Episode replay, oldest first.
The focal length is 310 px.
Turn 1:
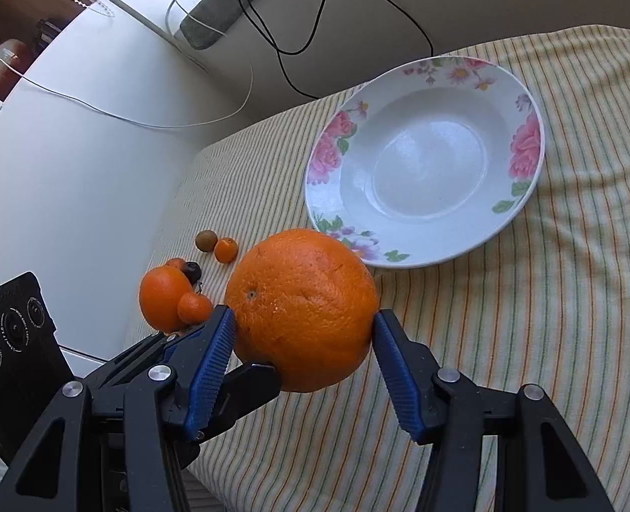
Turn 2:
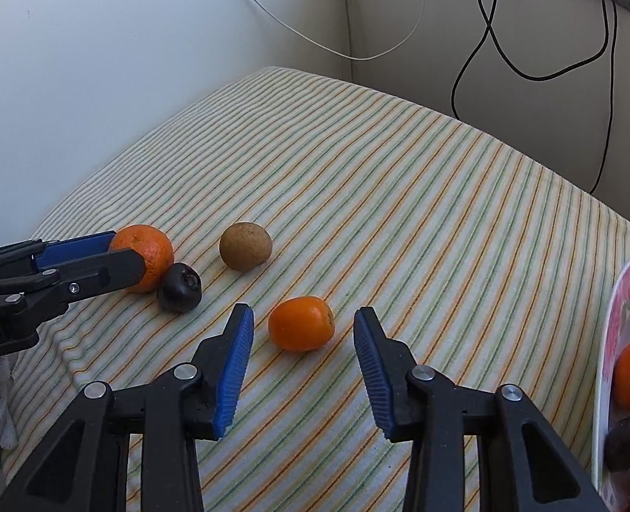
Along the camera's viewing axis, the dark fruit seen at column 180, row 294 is 13.7 cm out.
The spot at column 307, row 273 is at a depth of 15.3 cm.
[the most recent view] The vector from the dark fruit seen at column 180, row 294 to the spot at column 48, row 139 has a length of 21.9 cm.
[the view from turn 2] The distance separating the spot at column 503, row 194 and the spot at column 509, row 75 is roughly 24.7 cm.
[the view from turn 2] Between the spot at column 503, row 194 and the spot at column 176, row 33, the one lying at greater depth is the spot at column 176, row 33.
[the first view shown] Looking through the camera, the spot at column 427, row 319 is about 16.6 cm away.
